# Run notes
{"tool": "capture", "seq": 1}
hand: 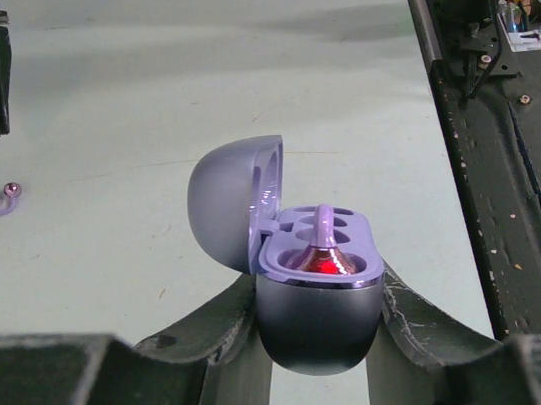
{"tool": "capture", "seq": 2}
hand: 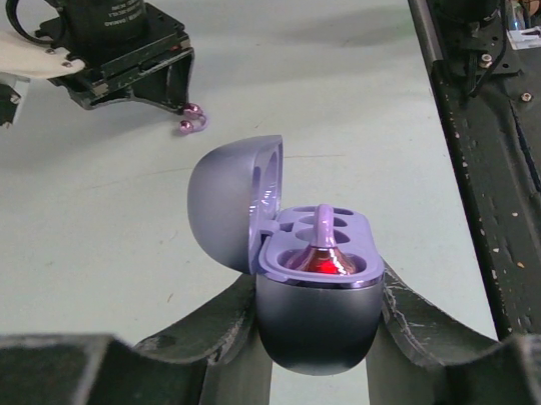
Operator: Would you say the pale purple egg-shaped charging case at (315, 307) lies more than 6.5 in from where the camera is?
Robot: no
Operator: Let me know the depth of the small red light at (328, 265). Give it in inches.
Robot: 3.6 in
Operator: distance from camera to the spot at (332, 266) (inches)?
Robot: 3.5 in
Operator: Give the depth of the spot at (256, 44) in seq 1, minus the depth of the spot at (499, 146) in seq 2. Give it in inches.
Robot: 3.8 in
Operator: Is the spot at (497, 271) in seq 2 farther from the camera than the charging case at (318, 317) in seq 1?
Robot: yes
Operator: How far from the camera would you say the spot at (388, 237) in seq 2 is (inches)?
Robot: 13.5 in
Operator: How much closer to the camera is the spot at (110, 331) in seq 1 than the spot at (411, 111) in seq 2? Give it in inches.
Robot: 3.0 in
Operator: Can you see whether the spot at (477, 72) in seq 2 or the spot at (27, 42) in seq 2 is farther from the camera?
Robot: the spot at (477, 72) in seq 2
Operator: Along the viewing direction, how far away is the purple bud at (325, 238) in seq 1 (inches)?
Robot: 3.8 in
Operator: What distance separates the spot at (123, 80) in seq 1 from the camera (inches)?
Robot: 17.8 in
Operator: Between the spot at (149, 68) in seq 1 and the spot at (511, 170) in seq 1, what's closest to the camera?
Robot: the spot at (511, 170) in seq 1
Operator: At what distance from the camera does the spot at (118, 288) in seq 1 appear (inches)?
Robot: 13.5 in
